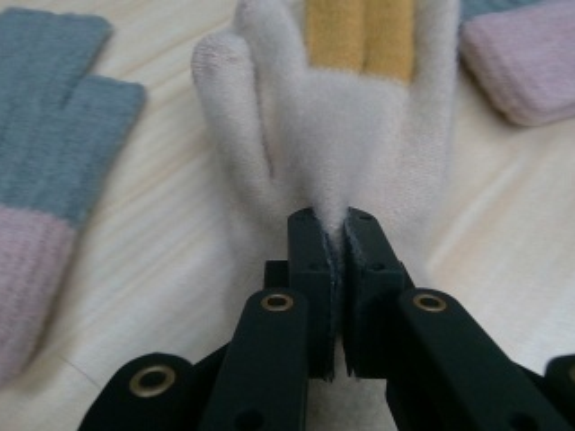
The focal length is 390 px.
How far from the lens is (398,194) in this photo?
0.124m

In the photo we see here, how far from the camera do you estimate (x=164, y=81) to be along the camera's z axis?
167mm

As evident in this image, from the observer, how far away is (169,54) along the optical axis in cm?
17.4

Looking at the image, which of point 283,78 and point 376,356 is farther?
point 283,78

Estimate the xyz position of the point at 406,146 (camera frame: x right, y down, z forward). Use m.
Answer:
(0.041, -0.023, 0.131)

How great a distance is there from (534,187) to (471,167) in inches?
0.98

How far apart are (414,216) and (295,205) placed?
0.040 metres

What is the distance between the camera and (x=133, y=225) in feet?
0.460

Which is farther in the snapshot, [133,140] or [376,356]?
[133,140]

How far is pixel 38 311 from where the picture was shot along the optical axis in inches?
4.67

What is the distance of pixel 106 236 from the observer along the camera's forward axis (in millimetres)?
138

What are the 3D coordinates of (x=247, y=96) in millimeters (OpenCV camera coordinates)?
(-13, -39, 126)

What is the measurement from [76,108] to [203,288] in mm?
90

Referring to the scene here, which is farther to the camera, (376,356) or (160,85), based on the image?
(160,85)

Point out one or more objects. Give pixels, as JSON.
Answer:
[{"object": "cream fabric", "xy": [345, 126]}]

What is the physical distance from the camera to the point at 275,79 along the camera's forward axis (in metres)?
0.130

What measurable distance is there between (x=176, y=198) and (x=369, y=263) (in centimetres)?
8.9

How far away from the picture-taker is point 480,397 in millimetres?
49
